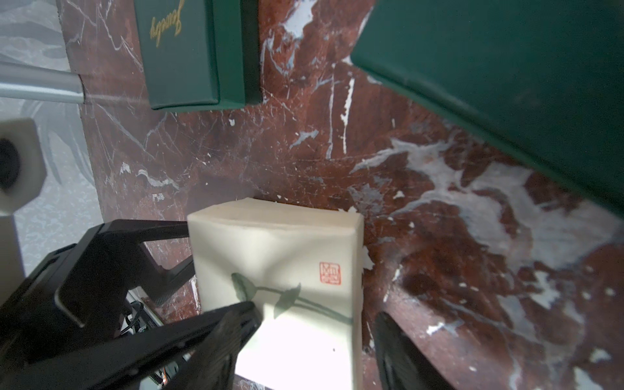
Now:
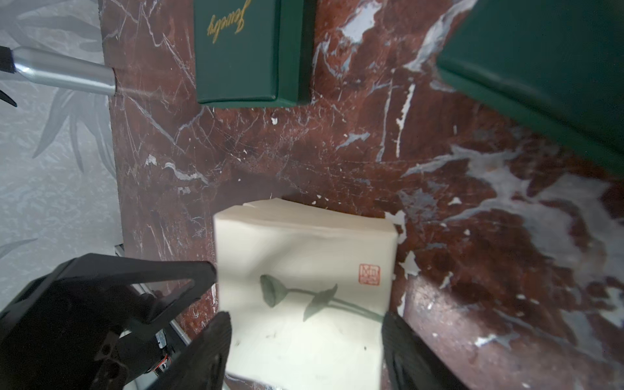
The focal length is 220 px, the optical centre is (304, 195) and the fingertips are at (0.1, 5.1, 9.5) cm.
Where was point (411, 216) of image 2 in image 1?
[362, 212]
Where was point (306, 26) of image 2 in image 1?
[248, 23]
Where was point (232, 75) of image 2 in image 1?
[178, 79]
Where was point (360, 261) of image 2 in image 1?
[320, 259]
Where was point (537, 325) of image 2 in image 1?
[478, 311]
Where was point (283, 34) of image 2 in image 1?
[220, 35]
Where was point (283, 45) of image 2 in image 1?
[222, 46]
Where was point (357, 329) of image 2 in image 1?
[324, 330]
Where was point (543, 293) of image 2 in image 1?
[481, 280]
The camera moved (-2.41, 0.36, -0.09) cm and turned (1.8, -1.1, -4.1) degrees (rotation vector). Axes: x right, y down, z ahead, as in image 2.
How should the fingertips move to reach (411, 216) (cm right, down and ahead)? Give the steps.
Same point in image 1: (362, 212)
Lens distortion: small
Corrected for the turn = (362, 212) rotated by (-1.8, 1.1, 4.1) degrees = (365, 223)
Parallax in x = 365 − 411 = -46 px
Pixels from centre = 365 − 304 = 61 px
Depth = (focal length × move right − pixels from centre × move ahead) ÷ parallax = (220 × (-2.41) − 61 × (-0.09)) ÷ (-46) = (-530.2 − (-5.49)) ÷ (-46) = -524.71 ÷ (-46) = 11.4 cm
Right of the camera = (x − centre x) × depth ÷ focal length = (411 − 304) × 11.4 ÷ 220 = 5.5 cm
Down from the camera = (y − centre y) × depth ÷ focal length = (216 − 195) × 11.4 ÷ 220 = 1.1 cm
Offset = (right, down, depth) − fingertips = (5.5, 1.1, 11.4) − (0.1, 5.1, 9.5) = (5.4, -4.0, 1.9) cm
Between the fingers? no
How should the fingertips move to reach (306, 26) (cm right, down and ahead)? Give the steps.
Same point in image 1: (248, 23)
Lens distortion: small
Corrected for the turn = (248, 23) rotated by (-1.8, 1.1, 4.1) degrees = (266, 31)
Parallax in x = 266 − 306 = -40 px
Pixels from centre = 266 − 304 = -38 px
Depth = (focal length × move right − pixels from centre × move ahead) ÷ parallax = (220 × (-2.41) − (-38) × (-0.09)) ÷ (-40) = (-530.2 − 3.42) ÷ (-40) = -533.62 ÷ (-40) = 13.3 cm
Right of the camera ≈ 0.1 cm
Down from the camera ≈ -9.6 cm
Offset = (right, down, depth) − fingertips = (0.1, -9.6, 13.3) − (0.1, 5.1, 9.5) = (0.0, -14.7, 3.8) cm
Between the fingers? no
